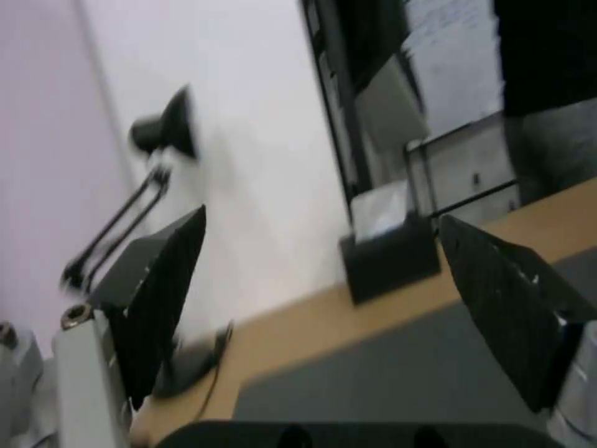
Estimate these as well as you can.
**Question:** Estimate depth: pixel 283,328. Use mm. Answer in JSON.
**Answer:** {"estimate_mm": 685}

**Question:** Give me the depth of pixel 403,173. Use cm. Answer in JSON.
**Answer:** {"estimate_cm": 290.9}

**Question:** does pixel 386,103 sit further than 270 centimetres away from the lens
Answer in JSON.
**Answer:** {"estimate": false}

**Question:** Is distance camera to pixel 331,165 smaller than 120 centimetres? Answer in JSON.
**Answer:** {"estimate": true}

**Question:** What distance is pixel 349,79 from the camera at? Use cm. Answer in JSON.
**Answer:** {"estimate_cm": 88.3}

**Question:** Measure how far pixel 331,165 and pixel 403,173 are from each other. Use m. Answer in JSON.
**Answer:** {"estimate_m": 2.339}

